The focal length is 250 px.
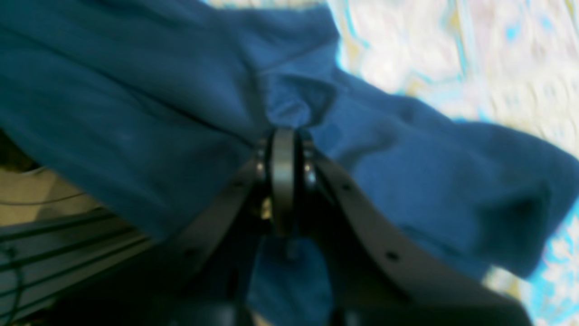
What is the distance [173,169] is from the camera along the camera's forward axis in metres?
0.164

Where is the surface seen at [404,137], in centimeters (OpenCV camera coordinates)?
(7.3, -1.7, 15.7)

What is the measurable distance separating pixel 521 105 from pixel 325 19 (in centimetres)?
14.8

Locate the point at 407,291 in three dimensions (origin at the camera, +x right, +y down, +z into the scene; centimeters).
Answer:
(2.2, 2.4, 4.6)

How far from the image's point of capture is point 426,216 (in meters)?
0.155

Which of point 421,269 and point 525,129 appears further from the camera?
point 525,129

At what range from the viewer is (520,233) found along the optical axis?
149 millimetres

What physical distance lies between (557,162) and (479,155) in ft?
0.169

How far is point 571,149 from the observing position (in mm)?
163

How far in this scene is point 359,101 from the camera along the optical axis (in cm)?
16.2

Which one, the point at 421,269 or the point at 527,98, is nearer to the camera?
the point at 421,269

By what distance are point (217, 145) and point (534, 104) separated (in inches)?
8.56

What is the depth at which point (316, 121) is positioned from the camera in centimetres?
16.0

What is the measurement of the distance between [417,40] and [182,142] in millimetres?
179

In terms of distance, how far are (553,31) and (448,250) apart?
0.168 metres

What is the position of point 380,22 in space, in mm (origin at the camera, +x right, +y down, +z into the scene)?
(66, -102, 179)

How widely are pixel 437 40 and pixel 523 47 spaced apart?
0.058 m

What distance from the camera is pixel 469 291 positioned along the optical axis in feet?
0.153

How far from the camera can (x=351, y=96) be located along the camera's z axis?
0.162m

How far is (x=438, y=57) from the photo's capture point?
0.572 ft

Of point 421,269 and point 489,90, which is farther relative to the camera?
point 489,90
